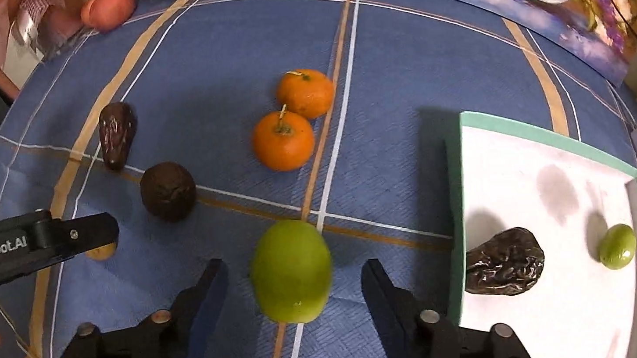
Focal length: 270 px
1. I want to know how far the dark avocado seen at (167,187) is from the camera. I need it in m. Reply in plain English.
In this image, the depth of the dark avocado seen at (167,187) is roughly 0.142 m.
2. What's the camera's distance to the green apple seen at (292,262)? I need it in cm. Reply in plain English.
The camera is separated from the green apple seen at (292,262) by 11.3 cm.
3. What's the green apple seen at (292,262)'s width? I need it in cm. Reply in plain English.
The width of the green apple seen at (292,262) is 3.6 cm.
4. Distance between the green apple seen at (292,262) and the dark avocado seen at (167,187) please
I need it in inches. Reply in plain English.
The dark avocado seen at (167,187) lies at a distance from the green apple seen at (292,262) of about 3.3 in.
